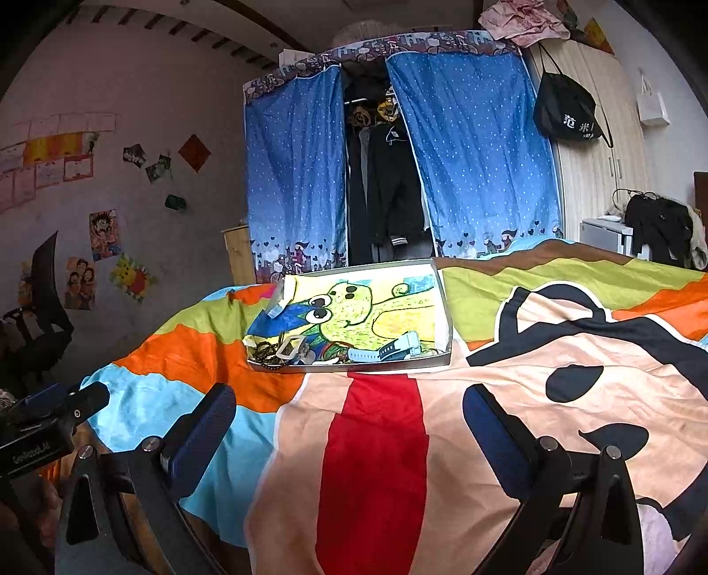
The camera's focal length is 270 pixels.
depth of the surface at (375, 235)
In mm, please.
~1307 millimetres
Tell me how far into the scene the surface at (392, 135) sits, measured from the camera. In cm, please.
~117.4 centimetres
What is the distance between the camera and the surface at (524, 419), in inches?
~10.3 inches
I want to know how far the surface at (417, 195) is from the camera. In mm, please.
~1256 millimetres
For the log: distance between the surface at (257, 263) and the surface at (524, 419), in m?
~1.500 metres
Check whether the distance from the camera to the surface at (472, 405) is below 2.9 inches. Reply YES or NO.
NO
